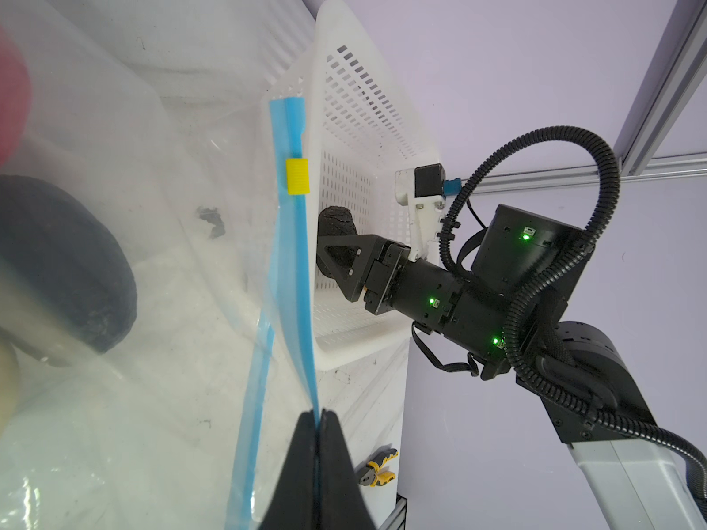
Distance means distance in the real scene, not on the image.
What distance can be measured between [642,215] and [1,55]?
0.895 meters

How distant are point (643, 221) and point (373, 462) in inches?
26.35

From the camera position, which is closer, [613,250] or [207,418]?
[207,418]

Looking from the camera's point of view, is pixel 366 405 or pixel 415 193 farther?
pixel 366 405

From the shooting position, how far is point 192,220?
0.231 meters

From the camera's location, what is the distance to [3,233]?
0.134m

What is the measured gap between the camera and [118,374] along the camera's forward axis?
0.188 meters

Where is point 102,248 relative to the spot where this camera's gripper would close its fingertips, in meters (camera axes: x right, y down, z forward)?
(-0.151, -0.060, 0.081)

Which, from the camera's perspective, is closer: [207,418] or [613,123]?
[207,418]

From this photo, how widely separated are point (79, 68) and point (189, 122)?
7.2 centimetres

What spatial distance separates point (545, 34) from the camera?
1.308 feet

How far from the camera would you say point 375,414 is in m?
0.566

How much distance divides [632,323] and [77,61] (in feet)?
2.817

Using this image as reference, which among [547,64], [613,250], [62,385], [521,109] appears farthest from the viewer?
[613,250]

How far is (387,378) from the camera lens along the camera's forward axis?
0.615 m

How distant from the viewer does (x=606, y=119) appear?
1.767ft

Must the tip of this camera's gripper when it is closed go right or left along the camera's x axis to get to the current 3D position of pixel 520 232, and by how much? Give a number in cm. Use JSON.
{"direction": "right", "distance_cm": 14.1}

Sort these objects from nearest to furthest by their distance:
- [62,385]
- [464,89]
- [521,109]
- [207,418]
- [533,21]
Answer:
[62,385] → [207,418] → [533,21] → [464,89] → [521,109]

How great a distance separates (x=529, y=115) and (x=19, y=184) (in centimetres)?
64.9

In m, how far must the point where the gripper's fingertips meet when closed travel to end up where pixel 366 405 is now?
0.479

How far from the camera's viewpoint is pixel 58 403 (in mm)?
160

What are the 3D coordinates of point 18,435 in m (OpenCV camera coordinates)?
(-0.185, 0.088, 0.145)

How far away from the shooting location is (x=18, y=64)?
139 mm

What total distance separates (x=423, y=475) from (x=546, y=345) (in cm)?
63.4

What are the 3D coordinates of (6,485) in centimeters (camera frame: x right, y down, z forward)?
(-18.7, 11.1, 14.1)

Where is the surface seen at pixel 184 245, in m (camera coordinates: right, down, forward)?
(-0.137, -0.015, 0.225)

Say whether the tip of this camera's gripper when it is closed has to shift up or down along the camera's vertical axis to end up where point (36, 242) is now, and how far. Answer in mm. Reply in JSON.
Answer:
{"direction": "up", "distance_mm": 61}
